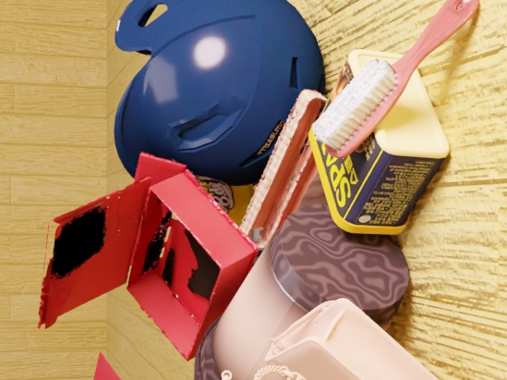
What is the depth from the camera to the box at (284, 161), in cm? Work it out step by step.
Edge pixels: (324, 96), (255, 244)
Actual size parallel to the image plane ≈ 17.6 cm
Size in pixels = √((324 - 255)² + (244 - 96)²) = 163 px
Focal length ≈ 850 px
Depth = focal length · actual size / size in pixels = 850 · 17.6 / 163 = 91.8 cm
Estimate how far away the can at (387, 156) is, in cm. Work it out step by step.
Edge pixels: (375, 51), (375, 234)
Actual size parallel to the image plane ≈ 16.7 cm
Size in pixels = 234 - 51 = 183 px
Depth = focal length · actual size / size in pixels = 850 · 16.7 / 183 = 77.6 cm
